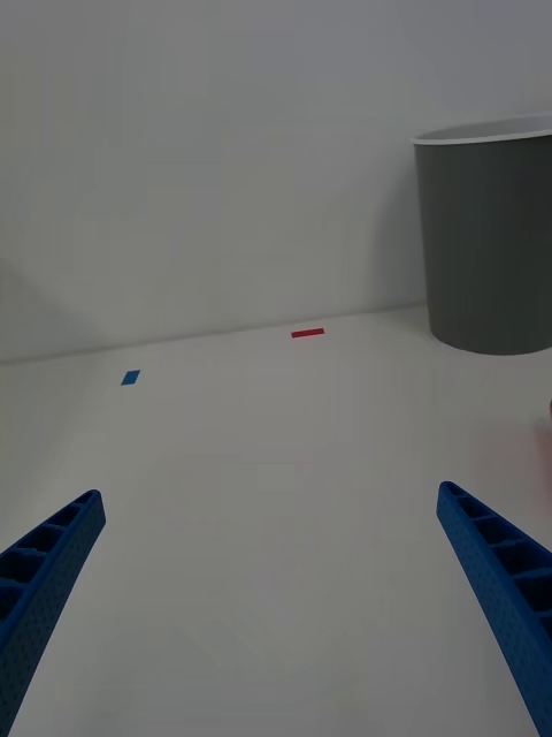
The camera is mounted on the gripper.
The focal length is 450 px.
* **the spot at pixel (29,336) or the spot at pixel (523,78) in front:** The spot at pixel (523,78)
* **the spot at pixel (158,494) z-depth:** 15 inches
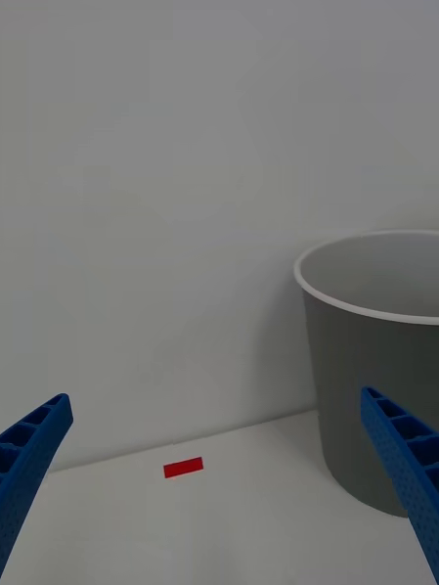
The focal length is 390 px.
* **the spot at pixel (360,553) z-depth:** 14 inches
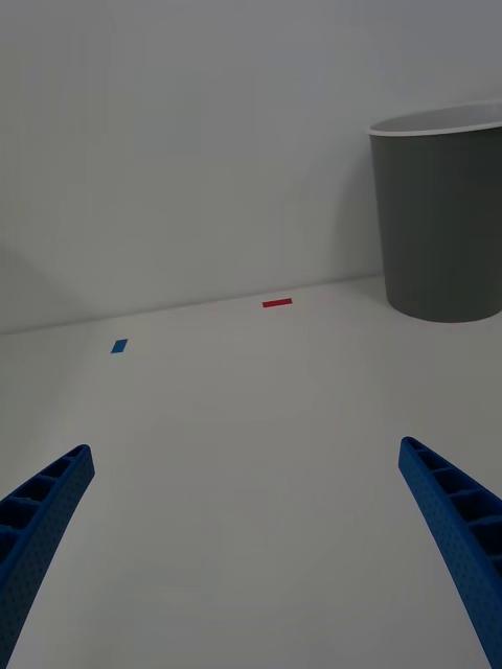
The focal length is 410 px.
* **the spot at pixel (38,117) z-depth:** 21 inches
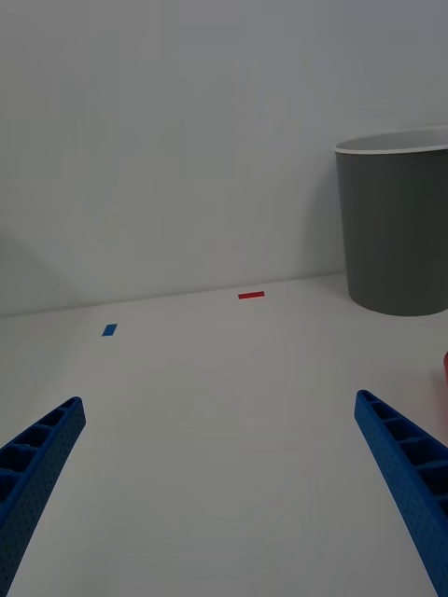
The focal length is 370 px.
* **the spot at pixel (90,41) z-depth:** 19 inches
